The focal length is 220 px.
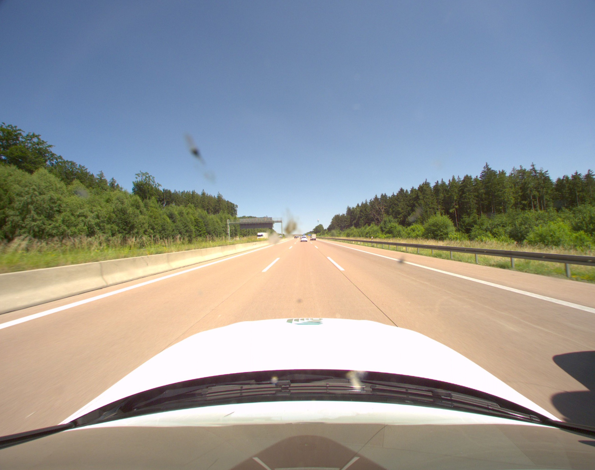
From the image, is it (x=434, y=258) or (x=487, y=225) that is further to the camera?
(x=487, y=225)

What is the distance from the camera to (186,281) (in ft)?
25.6

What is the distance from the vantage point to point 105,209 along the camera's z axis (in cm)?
4107

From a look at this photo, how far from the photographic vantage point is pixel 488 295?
5462mm

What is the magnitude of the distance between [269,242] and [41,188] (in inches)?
1326

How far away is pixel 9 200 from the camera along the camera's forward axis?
30501 mm

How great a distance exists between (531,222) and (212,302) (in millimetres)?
49249

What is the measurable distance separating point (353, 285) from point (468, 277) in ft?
14.2

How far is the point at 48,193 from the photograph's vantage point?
32.2 m

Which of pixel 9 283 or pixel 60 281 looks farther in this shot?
pixel 60 281

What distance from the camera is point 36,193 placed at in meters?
30.3

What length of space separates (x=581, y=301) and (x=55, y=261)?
13.0 m

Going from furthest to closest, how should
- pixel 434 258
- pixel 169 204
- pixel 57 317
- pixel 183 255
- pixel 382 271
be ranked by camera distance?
1. pixel 169 204
2. pixel 434 258
3. pixel 183 255
4. pixel 382 271
5. pixel 57 317

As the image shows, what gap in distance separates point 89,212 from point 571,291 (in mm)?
56726

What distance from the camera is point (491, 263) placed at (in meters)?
10.9

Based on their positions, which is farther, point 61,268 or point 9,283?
point 61,268

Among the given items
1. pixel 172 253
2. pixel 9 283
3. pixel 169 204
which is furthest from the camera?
pixel 169 204

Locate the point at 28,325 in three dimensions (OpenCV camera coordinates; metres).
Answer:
(-4.90, 1.63, 4.00)

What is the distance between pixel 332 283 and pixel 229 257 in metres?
11.6

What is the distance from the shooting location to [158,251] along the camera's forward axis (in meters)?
10.5

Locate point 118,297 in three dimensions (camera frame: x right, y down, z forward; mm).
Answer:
(-4818, 1669, 5852)

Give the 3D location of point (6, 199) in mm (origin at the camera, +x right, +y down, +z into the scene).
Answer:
(-40497, -4689, 30574)

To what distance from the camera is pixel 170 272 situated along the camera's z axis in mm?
9976
